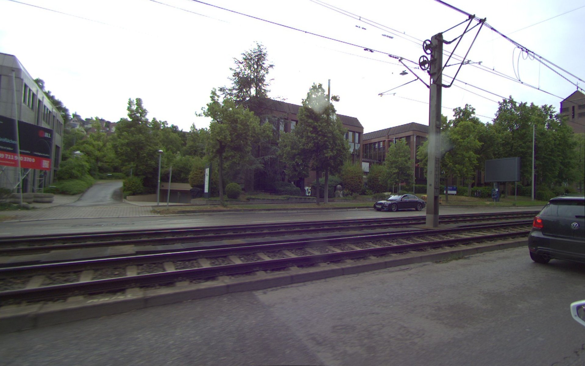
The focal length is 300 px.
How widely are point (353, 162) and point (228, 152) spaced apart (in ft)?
74.8

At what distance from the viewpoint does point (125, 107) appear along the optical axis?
33.0 metres

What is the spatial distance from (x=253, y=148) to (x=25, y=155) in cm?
1805

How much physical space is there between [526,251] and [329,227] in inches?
232

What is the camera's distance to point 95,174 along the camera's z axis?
45151 millimetres

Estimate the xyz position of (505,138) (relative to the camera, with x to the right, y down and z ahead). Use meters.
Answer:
(31.03, -6.61, 44.24)

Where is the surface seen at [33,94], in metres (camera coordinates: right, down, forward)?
(-25.87, -8.60, 29.70)

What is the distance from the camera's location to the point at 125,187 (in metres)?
30.5

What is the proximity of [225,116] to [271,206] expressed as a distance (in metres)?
7.23

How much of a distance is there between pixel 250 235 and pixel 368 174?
35.0 m

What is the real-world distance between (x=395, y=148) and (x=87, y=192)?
104ft

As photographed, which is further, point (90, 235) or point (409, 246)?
point (90, 235)

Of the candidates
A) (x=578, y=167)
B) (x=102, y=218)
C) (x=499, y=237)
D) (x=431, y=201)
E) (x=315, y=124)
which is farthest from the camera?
(x=578, y=167)

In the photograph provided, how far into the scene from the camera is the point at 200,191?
27.3 m

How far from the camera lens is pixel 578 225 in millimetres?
4843

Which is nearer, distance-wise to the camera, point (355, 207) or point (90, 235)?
point (90, 235)

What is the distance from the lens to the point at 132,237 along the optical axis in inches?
341

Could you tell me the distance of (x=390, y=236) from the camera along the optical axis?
9152 mm

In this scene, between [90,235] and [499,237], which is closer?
[90,235]

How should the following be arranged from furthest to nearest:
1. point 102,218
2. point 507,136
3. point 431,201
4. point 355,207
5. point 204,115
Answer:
point 507,136 → point 355,207 → point 204,115 → point 102,218 → point 431,201

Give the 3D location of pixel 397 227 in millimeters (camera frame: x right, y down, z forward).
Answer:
(3628, 1418, 10558)

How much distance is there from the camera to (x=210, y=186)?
28.3 m

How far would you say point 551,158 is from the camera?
48194 millimetres
